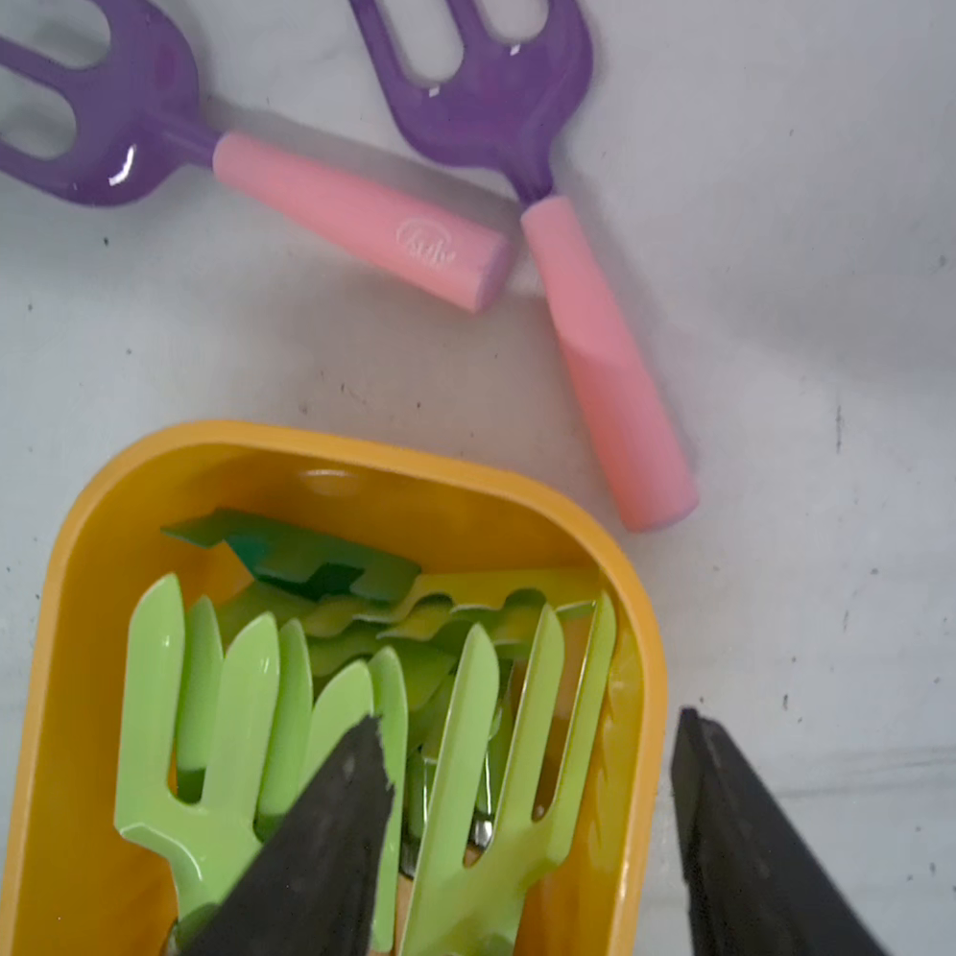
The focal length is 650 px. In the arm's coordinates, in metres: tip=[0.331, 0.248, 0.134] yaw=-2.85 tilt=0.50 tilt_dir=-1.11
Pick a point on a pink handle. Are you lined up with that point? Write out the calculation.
Pink handle: at (627, 416)
Going straight down, the gripper lands at: (567, 616)
Gap right in the image: about 0.016 m
Gap up in the image: about 0.046 m
Image right, in the arm's axes = (cos(yaw), sin(yaw)) = (cos(-2.85), sin(-2.85)) = (-0.958, -0.287)
Image up, in the arm's axes = (-sin(yaw), cos(yaw)) = (0.287, -0.958)
Move = gap right * image right + gap up * image up = 0.016 * (-0.958, -0.287) + 0.046 * (0.287, -0.958) = (-0.002, -0.049) m
Goal = tip + move = (0.331, 0.248) + (-0.002, -0.049) = (0.329, 0.199) m
Length of the move = sqrt((-0.002)^2 + (-0.049)^2) = 0.049 m
Lined up (within 0.02 m)? 0.049 >= 0.02, so no
